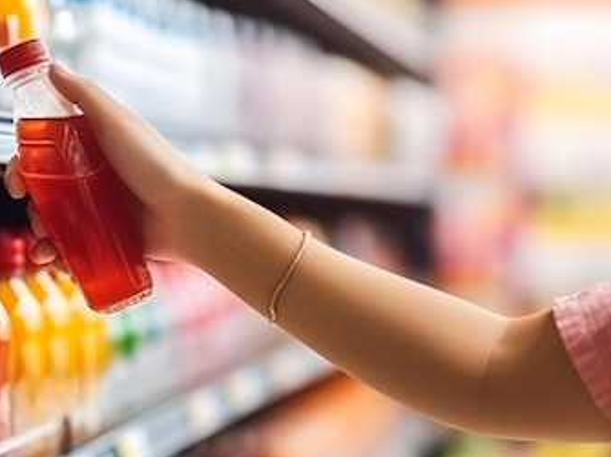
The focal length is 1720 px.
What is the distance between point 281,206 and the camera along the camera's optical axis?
4333mm

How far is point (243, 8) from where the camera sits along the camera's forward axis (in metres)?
3.96

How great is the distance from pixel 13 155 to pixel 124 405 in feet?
2.40

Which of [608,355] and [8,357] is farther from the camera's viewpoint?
[8,357]

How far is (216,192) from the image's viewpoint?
5.93 feet

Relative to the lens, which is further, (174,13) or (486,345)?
(174,13)

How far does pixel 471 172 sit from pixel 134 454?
4.07 m

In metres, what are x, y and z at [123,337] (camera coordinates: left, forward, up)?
(0.27, 2.53, -0.16)

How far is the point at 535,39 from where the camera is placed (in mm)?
6446

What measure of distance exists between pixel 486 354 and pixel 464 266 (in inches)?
180

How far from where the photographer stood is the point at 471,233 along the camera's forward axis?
634 cm

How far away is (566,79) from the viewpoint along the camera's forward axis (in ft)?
21.2

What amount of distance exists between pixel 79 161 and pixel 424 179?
4078 millimetres

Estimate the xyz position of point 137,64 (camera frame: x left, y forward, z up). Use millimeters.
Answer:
(257, 2632, 251)

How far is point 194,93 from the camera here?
300 cm

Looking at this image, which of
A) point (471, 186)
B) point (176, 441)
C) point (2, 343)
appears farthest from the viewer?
point (471, 186)

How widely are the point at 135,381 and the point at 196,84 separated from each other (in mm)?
645

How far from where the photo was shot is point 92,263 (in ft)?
5.93

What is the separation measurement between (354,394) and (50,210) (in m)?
3.35

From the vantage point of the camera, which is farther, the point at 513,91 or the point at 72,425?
the point at 513,91

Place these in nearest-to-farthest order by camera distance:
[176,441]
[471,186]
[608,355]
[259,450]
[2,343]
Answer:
[608,355] → [2,343] → [176,441] → [259,450] → [471,186]

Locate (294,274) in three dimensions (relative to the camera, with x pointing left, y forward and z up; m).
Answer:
(0.01, 1.83, -0.05)

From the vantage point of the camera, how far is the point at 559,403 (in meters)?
1.72
